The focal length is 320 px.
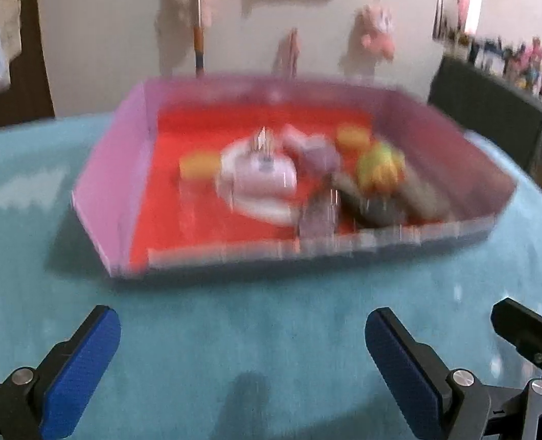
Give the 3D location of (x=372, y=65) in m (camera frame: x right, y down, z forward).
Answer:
(0.472, -0.694, 1.257)

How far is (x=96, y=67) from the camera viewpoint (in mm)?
1059

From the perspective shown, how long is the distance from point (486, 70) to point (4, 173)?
1.68 metres

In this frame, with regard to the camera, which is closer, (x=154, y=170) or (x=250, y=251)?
(x=250, y=251)

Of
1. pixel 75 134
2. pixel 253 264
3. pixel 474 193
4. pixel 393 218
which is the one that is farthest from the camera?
pixel 75 134

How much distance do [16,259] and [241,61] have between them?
3.945ft

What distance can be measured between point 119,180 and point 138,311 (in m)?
0.10

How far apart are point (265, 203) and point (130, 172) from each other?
0.12m

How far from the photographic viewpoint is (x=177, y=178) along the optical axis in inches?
10.61

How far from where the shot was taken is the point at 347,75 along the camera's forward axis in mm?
1279

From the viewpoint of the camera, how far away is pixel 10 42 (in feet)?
2.20

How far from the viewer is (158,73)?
1145 mm

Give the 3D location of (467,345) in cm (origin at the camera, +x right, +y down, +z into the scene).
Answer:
(12.9, 8.0, 16.4)

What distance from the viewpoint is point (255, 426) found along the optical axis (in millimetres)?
126

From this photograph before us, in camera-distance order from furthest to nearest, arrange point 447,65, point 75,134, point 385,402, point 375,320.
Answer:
point 447,65 > point 75,134 > point 385,402 > point 375,320

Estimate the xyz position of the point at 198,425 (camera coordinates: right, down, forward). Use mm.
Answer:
(-32, 97, 123)

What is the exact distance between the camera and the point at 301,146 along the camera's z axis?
0.962ft

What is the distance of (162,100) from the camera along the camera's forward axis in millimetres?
315

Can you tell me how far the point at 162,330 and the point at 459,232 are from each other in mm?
209

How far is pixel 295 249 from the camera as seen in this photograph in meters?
0.17

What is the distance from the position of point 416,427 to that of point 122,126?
0.27 meters

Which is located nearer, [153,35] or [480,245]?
[480,245]
